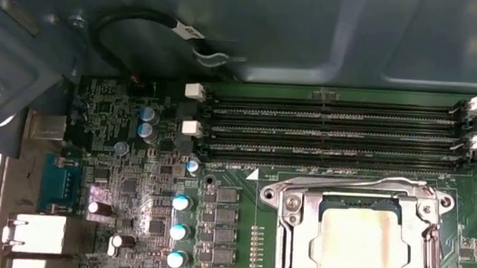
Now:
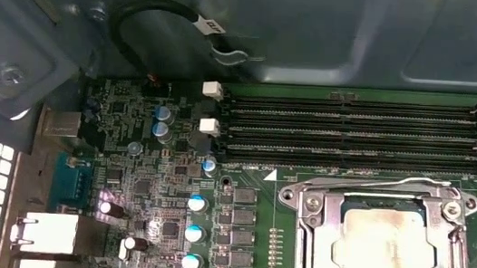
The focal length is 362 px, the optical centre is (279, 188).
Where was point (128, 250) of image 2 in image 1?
[116, 247]
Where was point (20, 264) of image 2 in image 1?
[12, 264]
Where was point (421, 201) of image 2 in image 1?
[397, 200]
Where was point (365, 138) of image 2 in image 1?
[344, 138]
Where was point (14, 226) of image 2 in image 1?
[6, 228]
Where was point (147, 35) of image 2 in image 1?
[128, 40]
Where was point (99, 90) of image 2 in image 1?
[85, 90]
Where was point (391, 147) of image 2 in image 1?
[370, 146]
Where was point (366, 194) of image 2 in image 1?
[344, 193]
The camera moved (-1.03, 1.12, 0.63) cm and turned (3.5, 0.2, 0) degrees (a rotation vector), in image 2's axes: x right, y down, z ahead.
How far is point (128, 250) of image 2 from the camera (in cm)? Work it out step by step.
Same point in image 1: (116, 247)
Lens distortion: small
Without the rotation = (116, 247) rotated by (-3.5, -0.2, 0) degrees = (113, 270)
Parallax in y = 270 - 250 = 20 px
Pixels from centre = 270 - 188 = 82 px
Depth = (focal length * move down - pixels from centre * move ahead) / parallax = (362 * 1.12 - 82 * 0.63) / 20 = (405.44 - 51.66) / 20 = 353.78 / 20 = 17.7 cm
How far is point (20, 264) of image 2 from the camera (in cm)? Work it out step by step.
Same point in image 1: (12, 264)
Lens distortion: small
Without the rotation = (12, 264) rotated by (-3.5, -0.2, 0) degrees = (6, 288)
Parallax in y = 288 - 264 = 24 px
Pixels from centre = 288 - 188 = 100 px
Depth = (focal length * move down - pixels from centre * move ahead) / parallax = (362 * 1.12 - 100 * 0.63) / 24 = (405.44 - 63) / 24 = 342.44 / 24 = 14.3 cm
